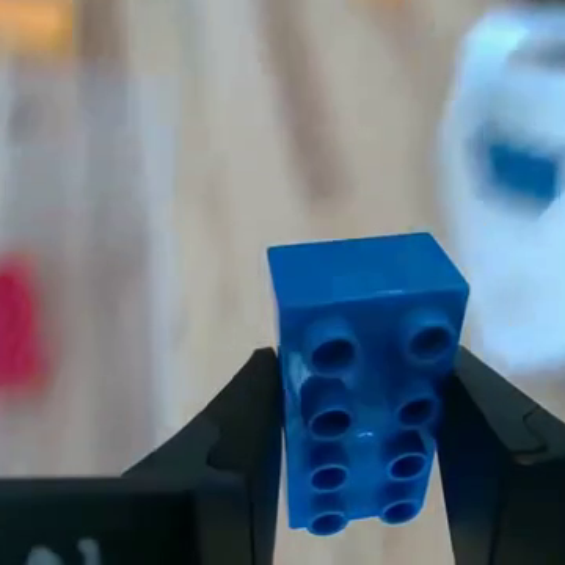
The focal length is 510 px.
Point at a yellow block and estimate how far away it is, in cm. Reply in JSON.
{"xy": [25, 25], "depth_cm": 34.8}
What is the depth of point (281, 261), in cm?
8.9
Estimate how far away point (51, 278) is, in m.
0.283
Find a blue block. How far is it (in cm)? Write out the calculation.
Pixel: (371, 292)
Edges: (285, 391), (443, 378)
Apparent span = sqrt((443 - 285)**2 + (391 - 378)**2) = 159 px
Real span ~ 2.7 cm
Distance = focal length * real span / apparent span = 510 * 2.7 / 159 = 8.7 cm
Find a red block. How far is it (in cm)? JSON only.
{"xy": [2, 316], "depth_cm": 25.6}
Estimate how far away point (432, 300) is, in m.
0.081
